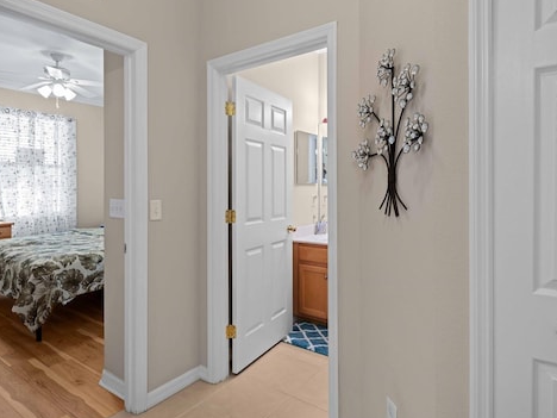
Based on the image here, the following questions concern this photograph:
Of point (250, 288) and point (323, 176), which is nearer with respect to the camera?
point (250, 288)

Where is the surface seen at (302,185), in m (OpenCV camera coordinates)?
(0.25, -0.26, 3.69)

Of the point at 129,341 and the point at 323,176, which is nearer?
the point at 129,341

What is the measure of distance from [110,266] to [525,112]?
2286 millimetres

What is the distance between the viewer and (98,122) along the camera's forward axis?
580cm

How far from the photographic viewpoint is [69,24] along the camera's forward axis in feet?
5.40

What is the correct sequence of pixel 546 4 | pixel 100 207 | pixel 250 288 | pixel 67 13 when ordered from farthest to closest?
pixel 100 207 > pixel 250 288 > pixel 67 13 > pixel 546 4

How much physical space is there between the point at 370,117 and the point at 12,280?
3.33m

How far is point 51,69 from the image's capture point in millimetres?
3742

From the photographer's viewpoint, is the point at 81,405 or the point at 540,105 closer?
the point at 540,105

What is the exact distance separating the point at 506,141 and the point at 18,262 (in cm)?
377

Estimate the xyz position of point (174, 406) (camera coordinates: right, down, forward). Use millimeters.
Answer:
(-603, 1135, 2163)

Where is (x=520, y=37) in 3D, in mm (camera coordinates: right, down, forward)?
(724, -514, 1032)

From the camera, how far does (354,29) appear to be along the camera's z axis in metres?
1.67

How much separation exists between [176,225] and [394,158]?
55.8 inches

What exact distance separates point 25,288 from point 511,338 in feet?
11.1

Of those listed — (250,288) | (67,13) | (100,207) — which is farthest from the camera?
(100,207)

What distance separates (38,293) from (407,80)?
10.5 feet

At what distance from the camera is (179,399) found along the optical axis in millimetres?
2233

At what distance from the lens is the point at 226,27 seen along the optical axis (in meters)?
2.16

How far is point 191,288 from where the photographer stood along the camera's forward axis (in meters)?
2.37

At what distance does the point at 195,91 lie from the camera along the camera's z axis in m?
2.29

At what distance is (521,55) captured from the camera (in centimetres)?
103
